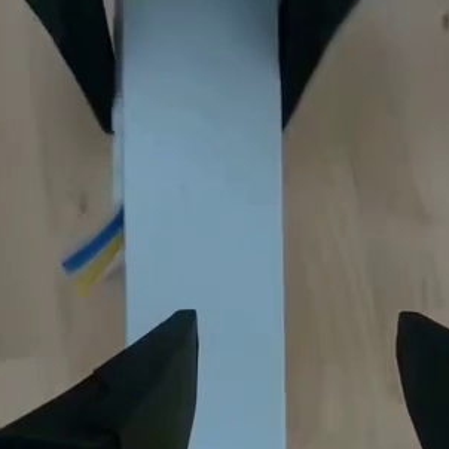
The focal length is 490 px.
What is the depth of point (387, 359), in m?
0.200
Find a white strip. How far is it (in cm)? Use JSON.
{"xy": [199, 131], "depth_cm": 11.3}
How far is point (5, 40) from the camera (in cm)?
21.5
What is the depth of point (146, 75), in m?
0.114
